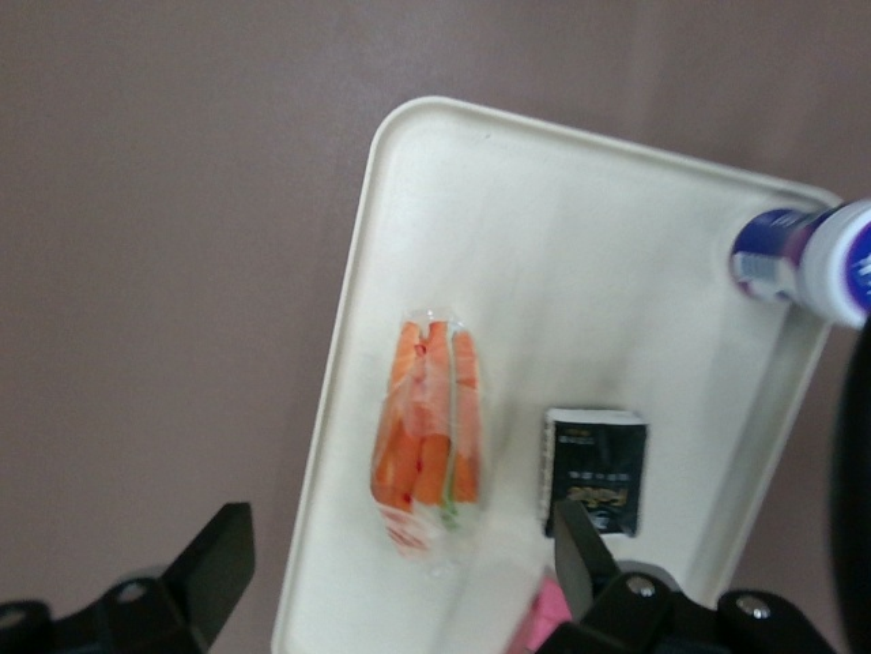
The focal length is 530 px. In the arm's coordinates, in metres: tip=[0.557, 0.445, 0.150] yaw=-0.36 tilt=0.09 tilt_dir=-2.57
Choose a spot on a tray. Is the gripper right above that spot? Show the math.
Tray: pixel (576, 245)
Spot straight below the gripper: (430, 410)
Offset right in the image ≈ 0.077 m
Offset up in the image ≈ 0.068 m
Image right, in the arm's axes = (cos(yaw), sin(yaw)) = (cos(-0.36), sin(-0.36)) = (0.936, -0.352)
Image up, in the arm's axes = (-sin(yaw), cos(yaw)) = (0.352, 0.936)
Move = offset right × image right + offset up × image up = 0.077 × (0.936, -0.352) + 0.068 × (0.352, 0.936) = (0.096, 0.037) m
Goal = tip + move = (0.557, 0.445) + (0.096, 0.037) = (0.653, 0.482) m
Distance to move = √(0.096² + 0.037²) = 0.103 m
Lined up (within 0.02 m)? 0.103 ≥ 0.02, so no
